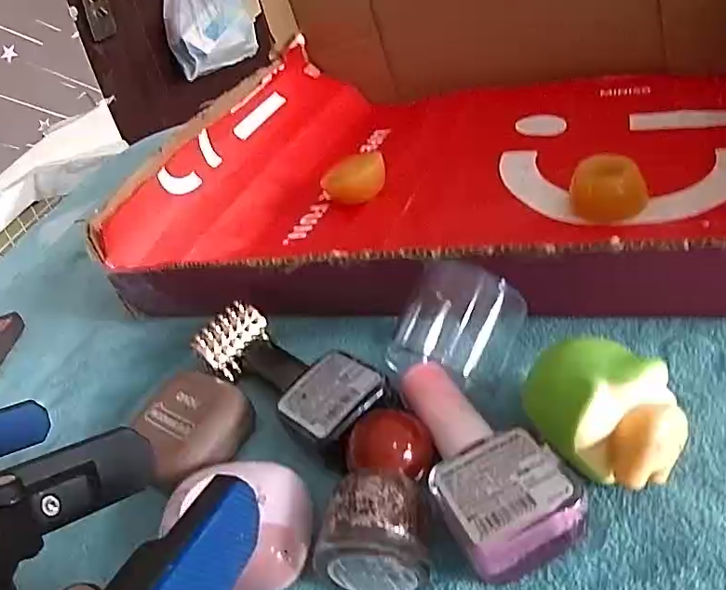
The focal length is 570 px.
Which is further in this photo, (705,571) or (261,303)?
(261,303)

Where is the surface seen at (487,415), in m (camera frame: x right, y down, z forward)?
(0.040, 0.040, 0.182)

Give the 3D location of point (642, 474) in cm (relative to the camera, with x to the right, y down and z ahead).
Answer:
(6.9, 4.6, 12.7)

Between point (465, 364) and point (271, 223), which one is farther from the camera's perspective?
point (271, 223)

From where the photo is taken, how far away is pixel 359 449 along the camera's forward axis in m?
0.164

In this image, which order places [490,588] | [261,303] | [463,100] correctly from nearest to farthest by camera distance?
1. [490,588]
2. [261,303]
3. [463,100]

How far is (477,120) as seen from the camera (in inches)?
14.38

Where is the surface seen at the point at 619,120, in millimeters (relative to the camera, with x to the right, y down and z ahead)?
(155, -111, 317)

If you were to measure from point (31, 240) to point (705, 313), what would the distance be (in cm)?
62.4

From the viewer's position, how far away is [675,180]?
0.246 meters

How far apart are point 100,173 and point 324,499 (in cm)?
60.5

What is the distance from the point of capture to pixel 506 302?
0.580ft

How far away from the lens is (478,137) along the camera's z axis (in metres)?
0.344

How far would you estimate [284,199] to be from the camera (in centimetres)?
35.9

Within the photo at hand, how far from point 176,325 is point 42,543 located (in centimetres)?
18.8

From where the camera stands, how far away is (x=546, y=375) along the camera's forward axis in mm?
148

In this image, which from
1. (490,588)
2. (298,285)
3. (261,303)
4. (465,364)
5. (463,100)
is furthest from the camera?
(463,100)

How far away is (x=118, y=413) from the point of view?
25.5 centimetres

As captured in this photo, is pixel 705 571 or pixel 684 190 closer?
pixel 705 571

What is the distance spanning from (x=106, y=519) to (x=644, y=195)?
268 mm

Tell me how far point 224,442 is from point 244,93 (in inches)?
10.87

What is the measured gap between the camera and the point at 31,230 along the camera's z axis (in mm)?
587

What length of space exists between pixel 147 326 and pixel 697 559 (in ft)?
0.941
